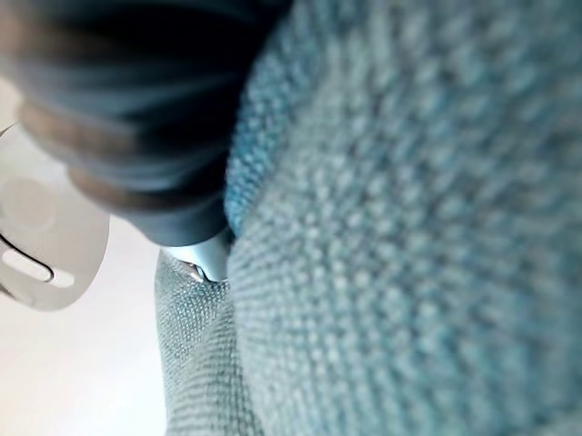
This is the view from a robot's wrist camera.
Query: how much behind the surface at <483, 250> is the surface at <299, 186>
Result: 0.024 m
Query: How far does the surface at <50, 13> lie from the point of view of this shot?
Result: 0.052 m
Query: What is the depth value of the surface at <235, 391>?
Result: 0.074 m
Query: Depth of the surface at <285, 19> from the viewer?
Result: 0.052 m
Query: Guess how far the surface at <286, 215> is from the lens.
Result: 0.066 m
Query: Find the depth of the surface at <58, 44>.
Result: 0.054 m
